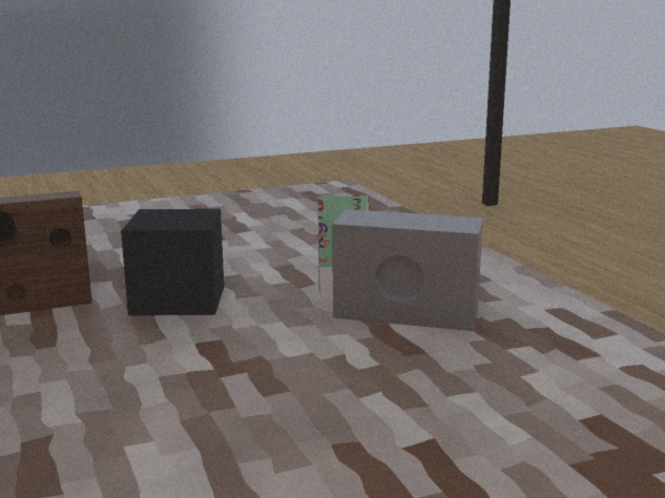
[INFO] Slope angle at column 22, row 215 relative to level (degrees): 90°
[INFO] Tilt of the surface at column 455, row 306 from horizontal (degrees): 90°
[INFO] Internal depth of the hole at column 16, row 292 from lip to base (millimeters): 6 millimetres
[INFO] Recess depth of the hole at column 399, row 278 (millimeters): 9 millimetres
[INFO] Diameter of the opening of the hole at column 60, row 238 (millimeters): 17 millimetres
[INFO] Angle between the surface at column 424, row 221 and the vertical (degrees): 90°
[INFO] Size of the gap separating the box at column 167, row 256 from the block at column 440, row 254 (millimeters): 93 millimetres
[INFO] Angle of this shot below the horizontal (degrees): 17°
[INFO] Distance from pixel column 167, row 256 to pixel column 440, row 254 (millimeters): 209 millimetres
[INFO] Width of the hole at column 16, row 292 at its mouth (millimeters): 15 millimetres
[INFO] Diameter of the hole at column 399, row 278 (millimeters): 37 millimetres
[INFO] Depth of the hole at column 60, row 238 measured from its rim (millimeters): 13 millimetres
